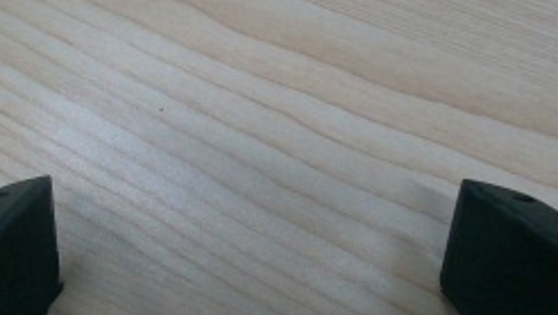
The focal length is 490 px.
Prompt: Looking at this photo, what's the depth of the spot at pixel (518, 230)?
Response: 7.7 cm.

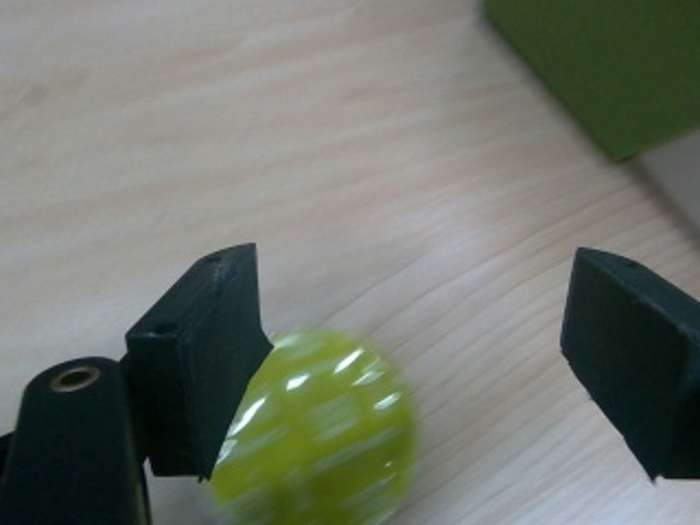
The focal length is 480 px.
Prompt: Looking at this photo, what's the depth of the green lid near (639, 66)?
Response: 18.3 cm.

